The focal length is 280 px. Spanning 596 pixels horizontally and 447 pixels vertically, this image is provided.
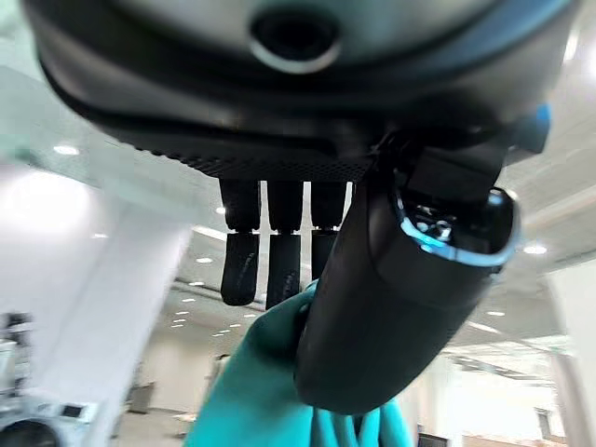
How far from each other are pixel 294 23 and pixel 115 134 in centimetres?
4.7

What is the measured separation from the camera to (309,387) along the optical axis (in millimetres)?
88

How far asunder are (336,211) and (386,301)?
9.3 centimetres

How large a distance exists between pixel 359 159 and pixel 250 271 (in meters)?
0.090

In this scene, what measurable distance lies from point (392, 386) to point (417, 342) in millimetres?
20

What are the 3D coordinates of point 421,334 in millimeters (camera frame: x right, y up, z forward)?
(25, -23, 66)

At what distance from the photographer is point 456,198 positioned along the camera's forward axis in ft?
0.199

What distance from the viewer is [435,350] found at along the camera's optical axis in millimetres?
71

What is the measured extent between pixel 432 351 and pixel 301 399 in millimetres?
48

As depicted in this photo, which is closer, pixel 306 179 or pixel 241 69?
pixel 241 69

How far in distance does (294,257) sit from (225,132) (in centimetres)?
10.8

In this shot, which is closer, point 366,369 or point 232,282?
point 366,369

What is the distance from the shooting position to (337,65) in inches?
2.05

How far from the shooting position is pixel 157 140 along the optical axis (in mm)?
65

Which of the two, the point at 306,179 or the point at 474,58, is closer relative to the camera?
the point at 474,58

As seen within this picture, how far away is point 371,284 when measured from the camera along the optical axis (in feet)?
0.202

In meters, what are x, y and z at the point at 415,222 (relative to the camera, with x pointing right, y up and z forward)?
(0.021, 0.003, 0.056)

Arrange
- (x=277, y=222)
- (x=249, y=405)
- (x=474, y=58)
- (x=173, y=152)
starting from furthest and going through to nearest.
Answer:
(x=277, y=222)
(x=249, y=405)
(x=173, y=152)
(x=474, y=58)

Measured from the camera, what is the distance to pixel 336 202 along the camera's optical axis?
148mm

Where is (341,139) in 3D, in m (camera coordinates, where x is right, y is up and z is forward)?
(0.006, 0.021, 0.062)

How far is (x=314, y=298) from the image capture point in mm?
84

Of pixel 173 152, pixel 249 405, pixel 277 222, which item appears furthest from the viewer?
pixel 277 222

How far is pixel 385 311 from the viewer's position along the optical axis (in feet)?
0.207
